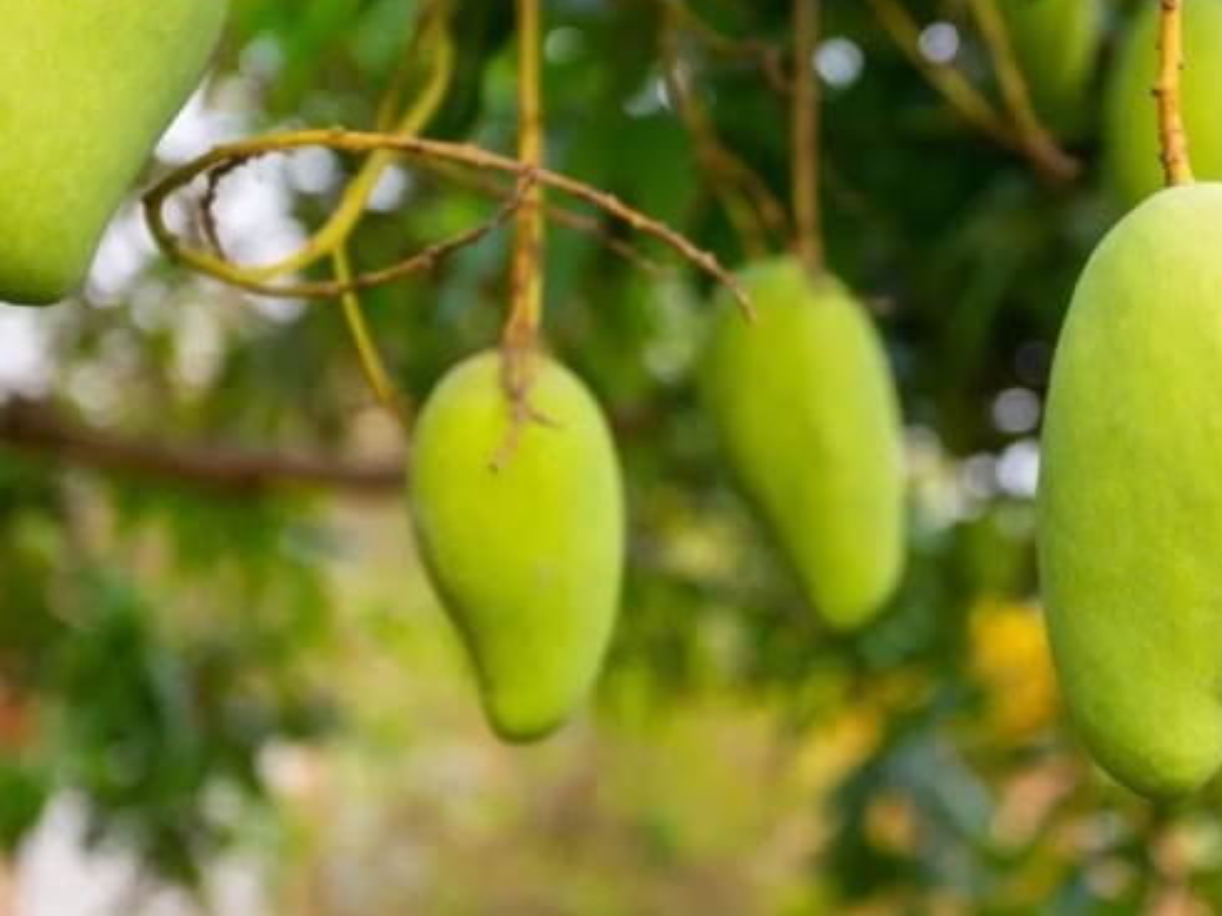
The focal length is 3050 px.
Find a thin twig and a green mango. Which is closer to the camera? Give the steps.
Thin twig: at (406, 148), depth ~ 73.7 cm
Green mango: at (1193, 474), depth ~ 64.8 cm
Depths: 64.8 < 73.7
Answer: green mango
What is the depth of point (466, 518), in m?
0.77
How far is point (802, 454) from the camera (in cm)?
89.2
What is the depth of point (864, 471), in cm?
89.8
